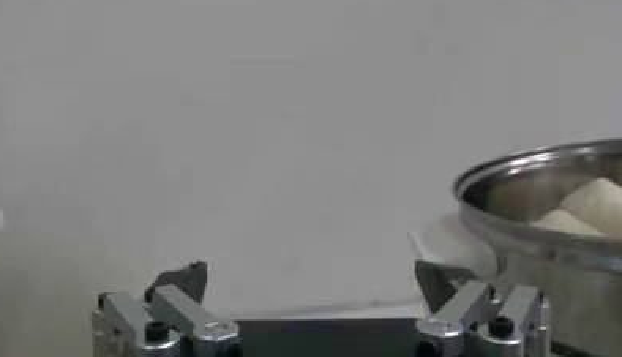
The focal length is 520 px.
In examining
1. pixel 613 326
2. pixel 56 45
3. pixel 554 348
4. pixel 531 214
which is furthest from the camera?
pixel 56 45

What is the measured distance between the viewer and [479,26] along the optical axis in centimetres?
64.3

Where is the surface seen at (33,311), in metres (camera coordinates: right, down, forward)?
(-0.404, 0.193, 0.743)

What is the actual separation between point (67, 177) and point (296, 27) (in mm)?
373

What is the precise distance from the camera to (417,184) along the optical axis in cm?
69.0

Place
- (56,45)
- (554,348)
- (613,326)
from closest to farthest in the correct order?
(613,326)
(554,348)
(56,45)

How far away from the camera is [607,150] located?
0.486 m

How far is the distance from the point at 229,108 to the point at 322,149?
133 mm

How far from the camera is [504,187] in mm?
472

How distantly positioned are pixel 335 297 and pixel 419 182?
0.195m

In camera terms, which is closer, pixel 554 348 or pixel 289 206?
pixel 554 348

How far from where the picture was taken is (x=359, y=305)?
0.721 m

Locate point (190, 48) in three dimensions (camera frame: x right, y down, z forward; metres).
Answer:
(-0.157, -0.169, 0.656)

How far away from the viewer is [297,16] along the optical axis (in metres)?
0.645

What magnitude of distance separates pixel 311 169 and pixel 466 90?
0.221m

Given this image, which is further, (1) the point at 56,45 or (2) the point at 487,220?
(1) the point at 56,45

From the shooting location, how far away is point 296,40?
651 millimetres

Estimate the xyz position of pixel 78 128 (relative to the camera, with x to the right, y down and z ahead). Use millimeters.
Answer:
(-316, -67, 683)

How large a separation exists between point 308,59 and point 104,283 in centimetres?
42.4

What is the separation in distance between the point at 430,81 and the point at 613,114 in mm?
234

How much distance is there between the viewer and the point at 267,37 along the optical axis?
65.1cm

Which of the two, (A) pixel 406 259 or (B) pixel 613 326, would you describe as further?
(A) pixel 406 259

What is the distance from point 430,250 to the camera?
35.4 centimetres
